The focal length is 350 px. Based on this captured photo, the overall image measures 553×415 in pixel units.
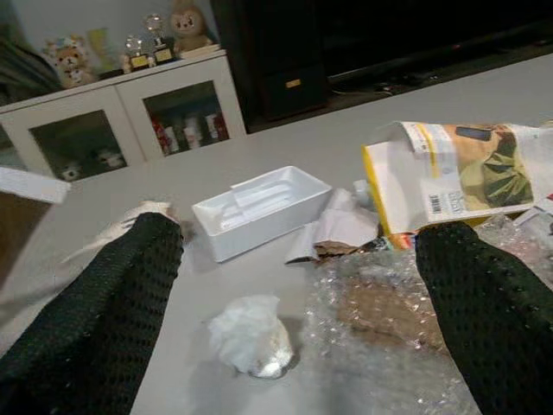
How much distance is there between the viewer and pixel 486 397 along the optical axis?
72 millimetres

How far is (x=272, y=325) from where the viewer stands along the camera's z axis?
0.731 ft

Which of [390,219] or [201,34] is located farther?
[201,34]

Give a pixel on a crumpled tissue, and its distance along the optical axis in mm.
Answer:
(251, 335), 219 mm

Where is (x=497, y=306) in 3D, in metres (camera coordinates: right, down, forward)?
(0.043, 0.020, 0.068)

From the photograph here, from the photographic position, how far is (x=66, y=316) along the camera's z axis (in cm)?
5.9

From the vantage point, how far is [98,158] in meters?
1.132

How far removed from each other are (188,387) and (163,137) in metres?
1.000

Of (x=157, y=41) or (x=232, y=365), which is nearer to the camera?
(x=232, y=365)

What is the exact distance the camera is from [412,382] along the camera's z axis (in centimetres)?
17.8

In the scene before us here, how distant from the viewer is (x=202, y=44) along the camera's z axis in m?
1.190

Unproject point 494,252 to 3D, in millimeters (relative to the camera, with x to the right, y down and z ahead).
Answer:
(48, 11, 76)

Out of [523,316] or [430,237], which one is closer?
[523,316]

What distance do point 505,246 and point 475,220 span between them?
0.042 meters

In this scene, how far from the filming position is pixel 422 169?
0.298 meters

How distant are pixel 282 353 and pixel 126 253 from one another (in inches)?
6.81

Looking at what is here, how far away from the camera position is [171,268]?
0.299 ft

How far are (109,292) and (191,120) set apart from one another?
112.0 centimetres
